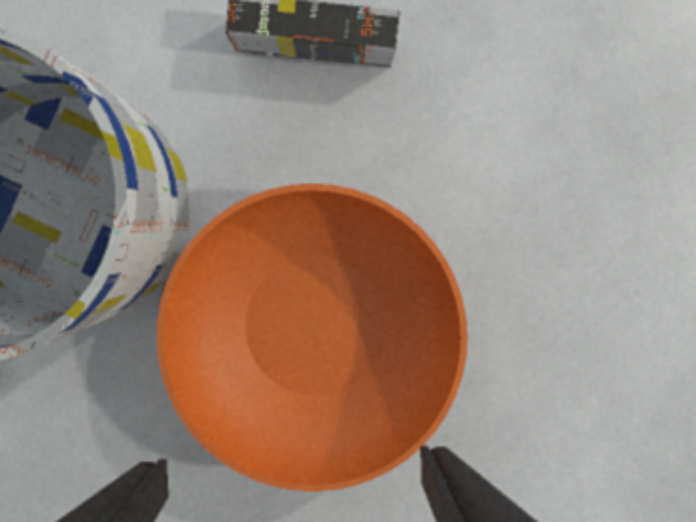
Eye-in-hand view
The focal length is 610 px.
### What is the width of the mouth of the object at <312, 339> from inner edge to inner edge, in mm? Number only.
118

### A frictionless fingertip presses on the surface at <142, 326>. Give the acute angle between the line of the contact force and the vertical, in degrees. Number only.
0

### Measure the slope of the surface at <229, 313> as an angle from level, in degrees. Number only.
27

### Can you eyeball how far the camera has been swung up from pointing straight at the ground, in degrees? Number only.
3

